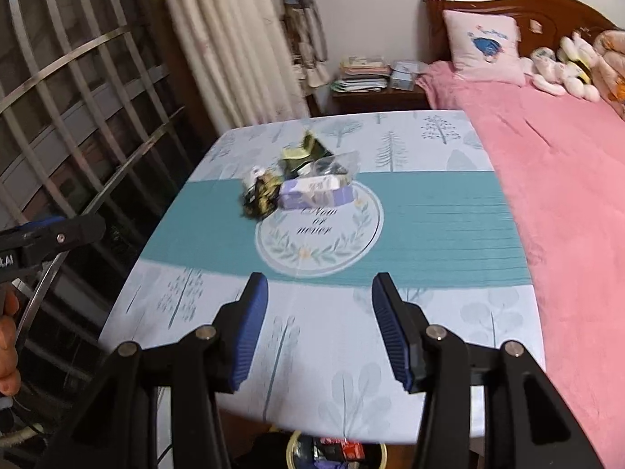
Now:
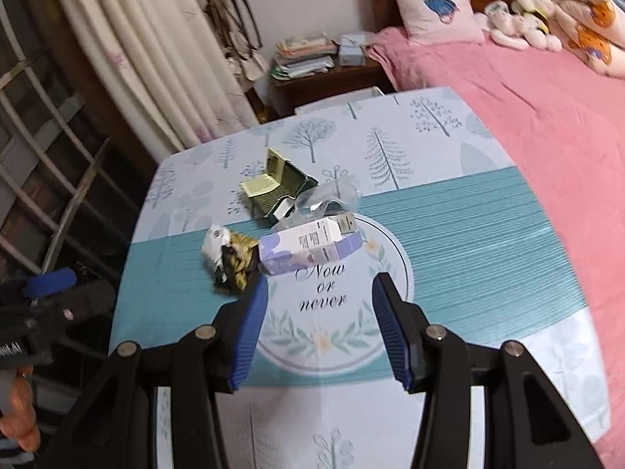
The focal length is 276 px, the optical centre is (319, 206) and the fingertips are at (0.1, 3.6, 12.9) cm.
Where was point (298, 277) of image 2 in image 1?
[302, 213]
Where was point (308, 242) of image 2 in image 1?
[315, 187]
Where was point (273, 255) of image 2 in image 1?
[289, 192]
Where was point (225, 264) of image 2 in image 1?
[255, 189]
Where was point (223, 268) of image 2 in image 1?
[253, 192]
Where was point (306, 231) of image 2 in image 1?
[315, 181]
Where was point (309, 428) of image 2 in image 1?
[275, 312]
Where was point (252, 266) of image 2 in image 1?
[273, 196]
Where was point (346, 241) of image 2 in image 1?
[340, 190]
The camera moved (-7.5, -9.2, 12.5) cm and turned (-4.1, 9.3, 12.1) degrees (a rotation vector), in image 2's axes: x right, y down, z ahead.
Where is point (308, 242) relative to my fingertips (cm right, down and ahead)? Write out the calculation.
Match in image 1: (315, 187)
Lens distortion: small
Without the rotation = (315, 187) rotated by (4.1, -9.3, -12.1) degrees = (264, 173)
Shift in y = 173 - 242 = -69 px
Pixels from centre = 173 - 206 = -33 px
Depth = (focal length * move down - pixels from centre * move ahead) / shift = (276 * (-9.2) - (-33) * 12.5) / (-69) = (-2539.2 - (-412.5)) / (-69) = -2126.7 / (-69) = 30.8 cm
Right of the camera = (x - centre x) * depth / focal length = (308 - 319) * 30.8 / 276 = -1.2 cm
Down from the camera = (y - centre y) * depth / focal length = (242 - 206) * 30.8 / 276 = 4.0 cm
Offset = (right, down, depth) - fingertips = (-1.2, 4.0, 30.8) - (0.1, 3.6, 12.9) = (-1.3, 0.4, 17.9) cm
If I closed now, would that point be between the fingertips? no
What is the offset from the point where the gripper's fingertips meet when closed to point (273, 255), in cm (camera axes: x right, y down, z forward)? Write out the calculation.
Match in image 1: (289, 192)
Lens distortion: small
Without the rotation = (289, 192) rotated by (4.1, -9.3, -12.1) degrees = (238, 183)
Shift in y = 183 - 255 = -72 px
Pixels from centre = 183 - 206 = -23 px
Depth = (focal length * move down - pixels from centre * move ahead) / shift = (276 * (-9.2) - (-23) * 12.5) / (-72) = (-2539.2 - (-287.5)) / (-72) = -2251.7 / (-72) = 31.3 cm
Right of the camera = (x - centre x) * depth / focal length = (273 - 319) * 31.3 / 276 = -5.2 cm
Down from the camera = (y - centre y) * depth / focal length = (255 - 206) * 31.3 / 276 = 5.6 cm
Offset = (right, down, depth) - fingertips = (-5.2, 5.6, 31.3) - (0.1, 3.6, 12.9) = (-5.3, 2.0, 18.4) cm
If I closed now, would that point be between the fingertips? no
